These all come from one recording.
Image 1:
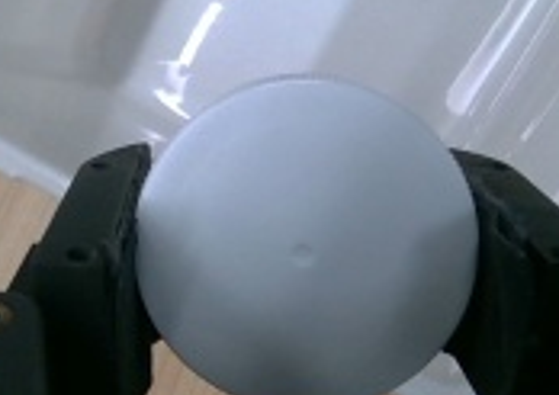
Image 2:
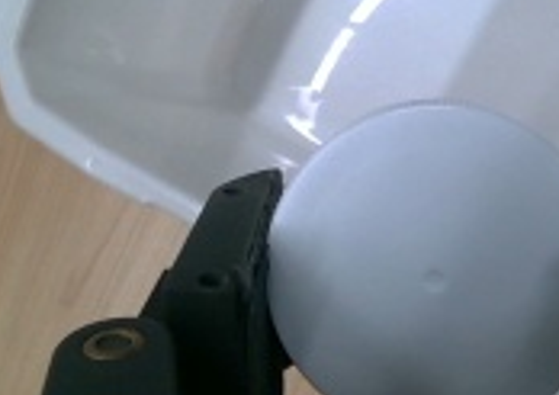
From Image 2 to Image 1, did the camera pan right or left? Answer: Right.
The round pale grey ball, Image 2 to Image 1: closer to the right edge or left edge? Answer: Left edge.
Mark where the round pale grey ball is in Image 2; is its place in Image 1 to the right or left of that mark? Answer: Left.
